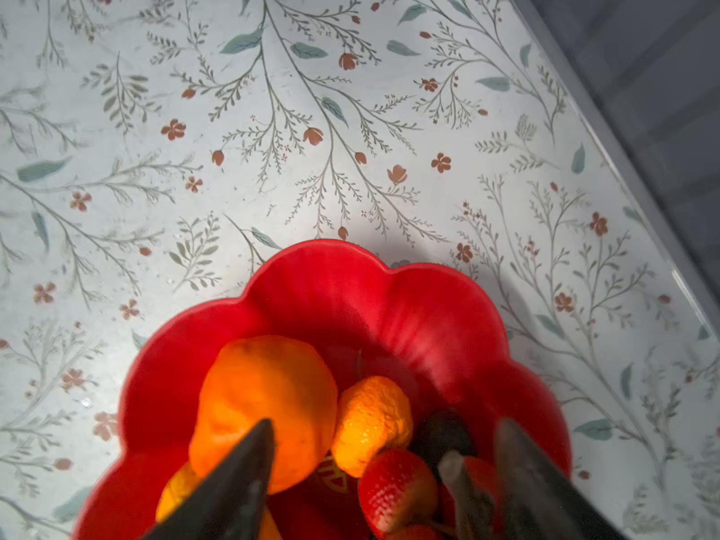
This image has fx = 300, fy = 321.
If the gripper drifted off the strawberry at 398,490 and ended up over the larger orange round at 268,377, which way did it drift, left or right?
Left

Reading this photo left to right like a line of text, which comes first, the strawberry at 398,490 or the larger orange round at 268,377?
The larger orange round

